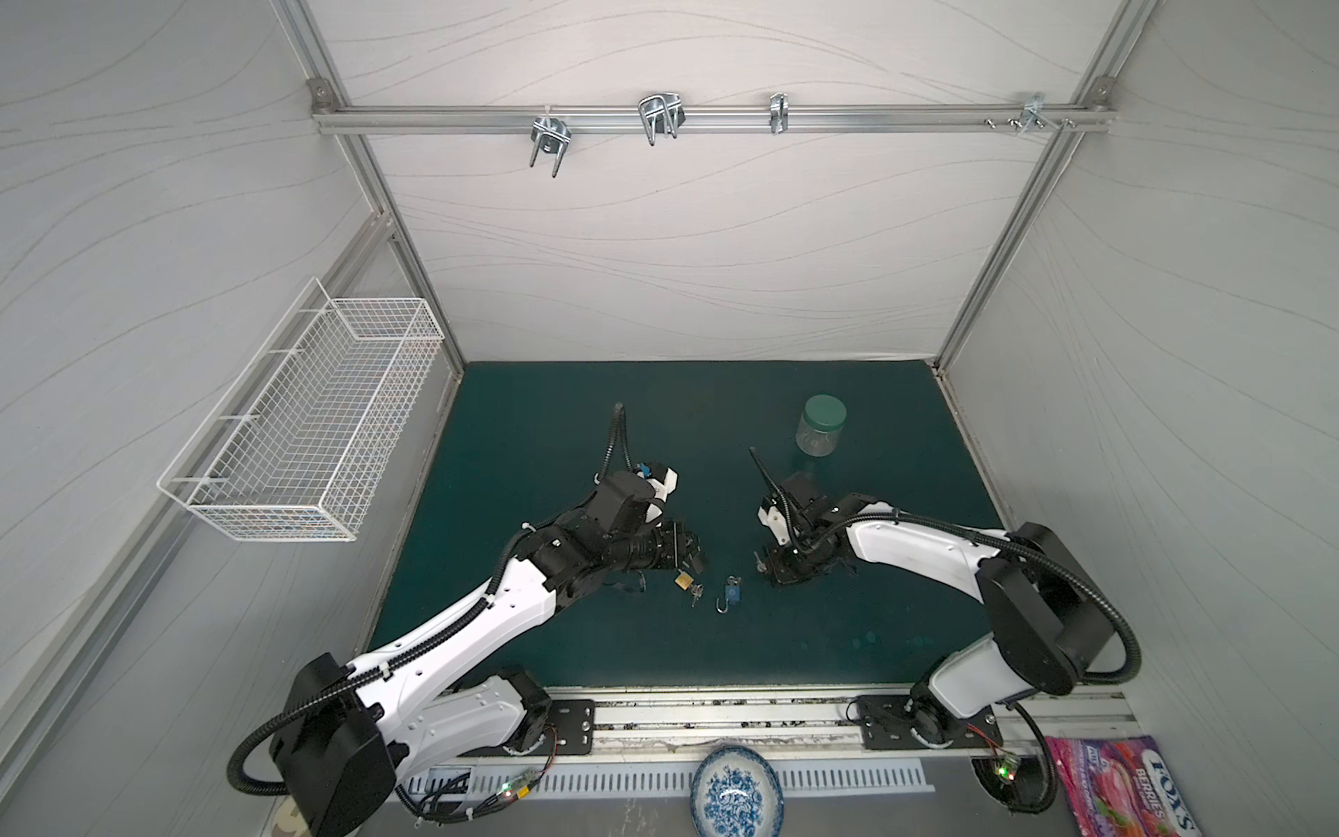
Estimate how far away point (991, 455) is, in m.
1.122
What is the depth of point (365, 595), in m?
0.916
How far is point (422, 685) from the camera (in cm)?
43.1
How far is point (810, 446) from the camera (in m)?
1.096
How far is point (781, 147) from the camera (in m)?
0.882
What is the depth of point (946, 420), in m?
1.156
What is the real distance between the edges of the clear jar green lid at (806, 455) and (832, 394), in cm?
14.7
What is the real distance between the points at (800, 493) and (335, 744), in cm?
57.2
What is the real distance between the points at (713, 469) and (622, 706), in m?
0.392
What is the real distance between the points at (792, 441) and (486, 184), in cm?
77.8
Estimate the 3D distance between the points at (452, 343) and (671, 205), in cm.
61.7
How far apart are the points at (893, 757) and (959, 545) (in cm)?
42.6
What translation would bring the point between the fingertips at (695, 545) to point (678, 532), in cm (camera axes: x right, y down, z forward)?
-2.5, -4.1, -9.3
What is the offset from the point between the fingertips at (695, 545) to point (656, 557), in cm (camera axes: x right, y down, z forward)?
-5.4, -0.9, -9.6
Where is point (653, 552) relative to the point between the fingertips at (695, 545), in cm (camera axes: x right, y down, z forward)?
-5.7, -1.7, -10.0
